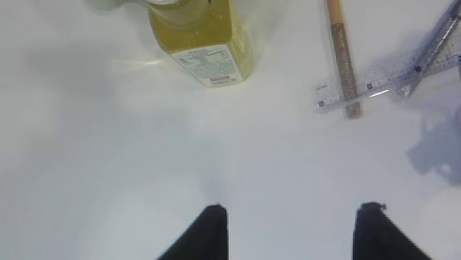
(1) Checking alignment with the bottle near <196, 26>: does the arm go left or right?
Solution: Left.
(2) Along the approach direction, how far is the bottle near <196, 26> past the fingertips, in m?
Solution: 0.203 metres.
